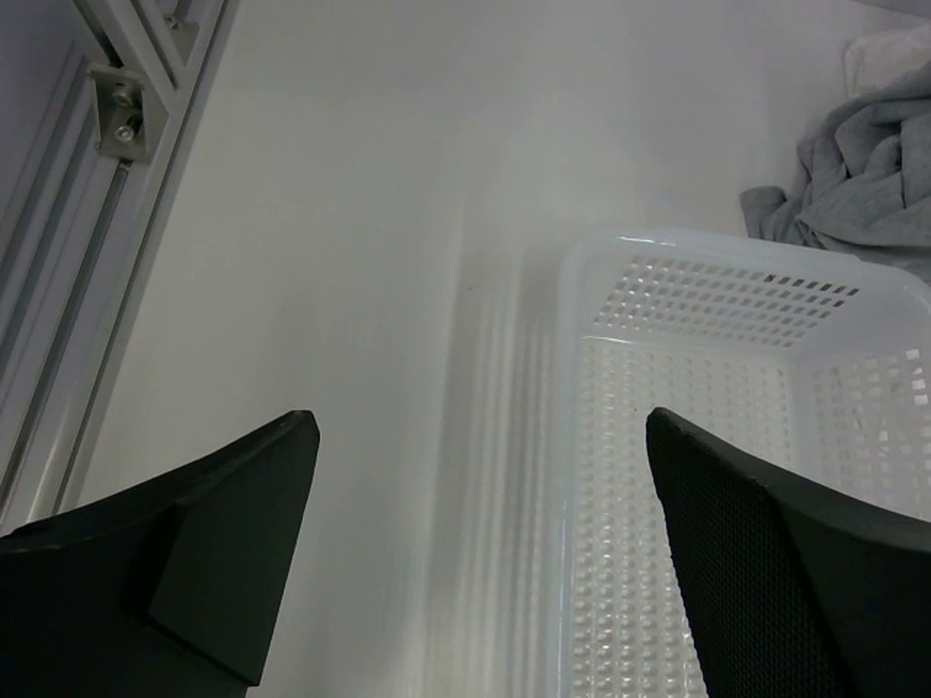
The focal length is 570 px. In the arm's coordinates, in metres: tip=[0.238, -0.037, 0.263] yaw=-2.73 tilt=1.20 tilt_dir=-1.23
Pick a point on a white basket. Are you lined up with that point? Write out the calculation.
White basket: at (790, 349)
Where the gripper would land if lowered vertically: (416, 493)
Error right in the image ~ 0.283 m
Error up in the image ~ 0.110 m
Image right, in the arm's axes = (cos(yaw), sin(yaw)) = (cos(-2.73), sin(-2.73)) = (-0.916, -0.400)
Image up, in the arm's axes = (-sin(yaw), cos(yaw)) = (0.400, -0.916)
Move = error right * image right + error up * image up = 0.283 * (-0.916, -0.400) + 0.110 * (0.400, -0.916) = (-0.215, -0.214) m
New position = tip + move = (0.238, -0.037) + (-0.215, -0.214) = (0.023, -0.251) m
Distance to move = sqrt((-0.215)**2 + (-0.214)**2) = 0.303 m
Lined up (within 0.02 m)? 0.303 >= 0.02, so no
